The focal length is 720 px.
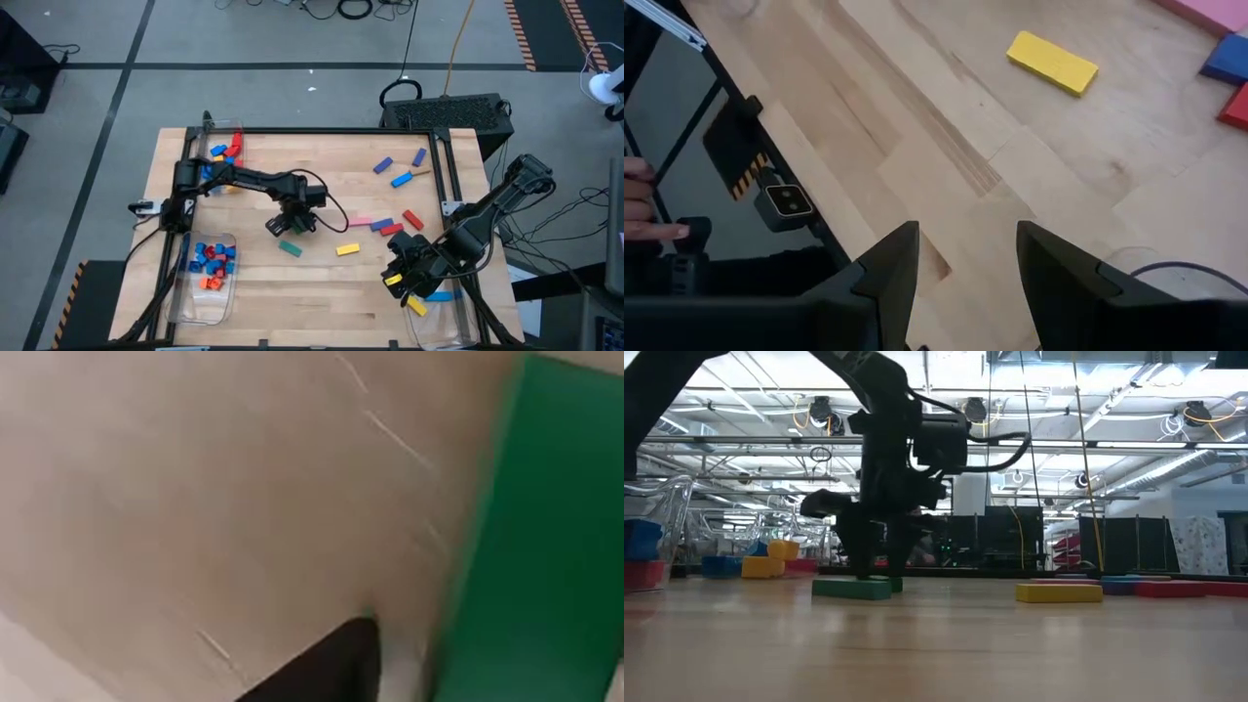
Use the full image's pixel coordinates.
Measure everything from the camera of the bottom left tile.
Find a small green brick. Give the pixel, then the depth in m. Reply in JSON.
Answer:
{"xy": [558, 605], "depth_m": 0.092}

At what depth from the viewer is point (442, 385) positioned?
9.1cm

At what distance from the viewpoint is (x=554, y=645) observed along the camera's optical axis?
9.4 centimetres

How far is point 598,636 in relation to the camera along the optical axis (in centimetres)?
9.3

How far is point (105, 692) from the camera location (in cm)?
11.0

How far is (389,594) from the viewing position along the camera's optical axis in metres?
0.101

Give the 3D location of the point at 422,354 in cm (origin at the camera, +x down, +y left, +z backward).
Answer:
(-2.2, -1.4, -9.1)

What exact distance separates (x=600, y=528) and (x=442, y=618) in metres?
0.025

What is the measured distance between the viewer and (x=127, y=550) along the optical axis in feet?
0.340

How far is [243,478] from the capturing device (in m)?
0.099

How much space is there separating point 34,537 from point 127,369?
0.027 meters

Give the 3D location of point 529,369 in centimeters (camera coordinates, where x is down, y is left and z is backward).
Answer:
(-1.9, -2.7, -8.5)

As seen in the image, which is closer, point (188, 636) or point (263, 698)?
point (263, 698)

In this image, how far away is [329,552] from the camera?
0.100 metres

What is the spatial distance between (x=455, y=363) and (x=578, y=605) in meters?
0.036

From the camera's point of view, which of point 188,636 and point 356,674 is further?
point 188,636

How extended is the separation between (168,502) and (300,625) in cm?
2.5
